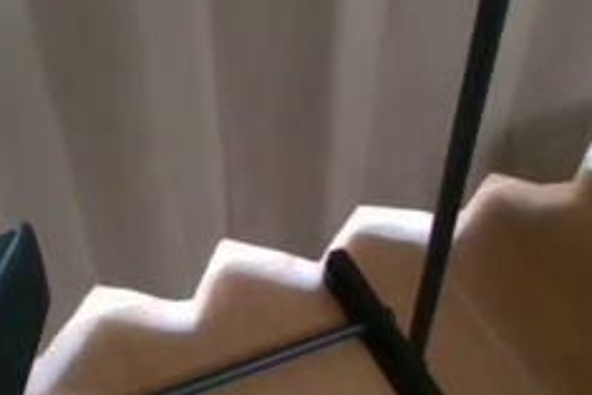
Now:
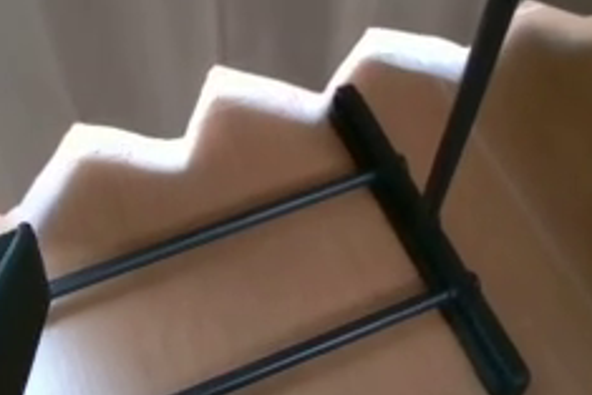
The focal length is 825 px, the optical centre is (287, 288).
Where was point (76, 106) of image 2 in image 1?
[97, 270]
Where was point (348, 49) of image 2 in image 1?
[341, 222]
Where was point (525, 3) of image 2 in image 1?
[491, 175]
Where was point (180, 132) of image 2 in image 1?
[189, 294]
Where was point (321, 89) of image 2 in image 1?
[317, 258]
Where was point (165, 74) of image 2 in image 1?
[176, 239]
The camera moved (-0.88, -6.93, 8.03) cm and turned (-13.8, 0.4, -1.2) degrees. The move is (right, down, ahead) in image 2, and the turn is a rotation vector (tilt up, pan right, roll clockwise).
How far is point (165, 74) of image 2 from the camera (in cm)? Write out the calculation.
Match in image 1: (176, 239)
Lens distortion: small
Without the rotation = (176, 239) rotated by (13.8, -0.4, 1.2) degrees = (168, 30)
Parallax in y = 30 − 74 = -44 px
Pixels from centre = 30 − 288 = -258 px
Depth = (focal length × move down − pixels from centre × move ahead) / parallax = (825 × (-6.93) − (-258) × 8.03) / (-44) = (-5717.25 − (-2071.74)) / (-44) = -3645.51 / (-44) = 82.9 cm
